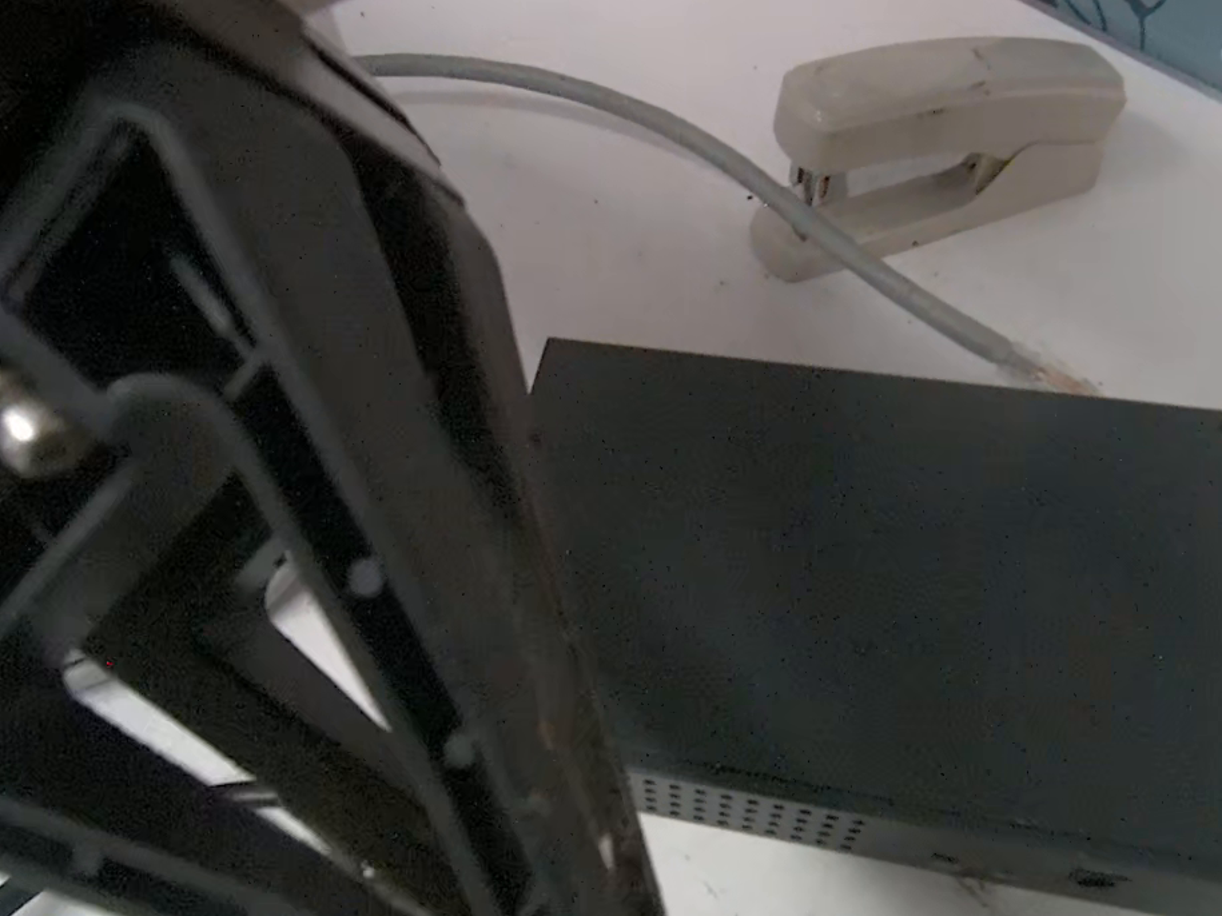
1. To grasp the beige stapler, what opening width is needed? In mm, please.
Something like 50 mm.
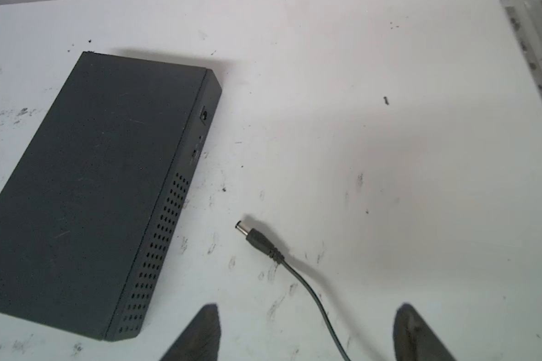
2. To grasp the black box, what opening width is needed? In mm, please.
Something like 107 mm.
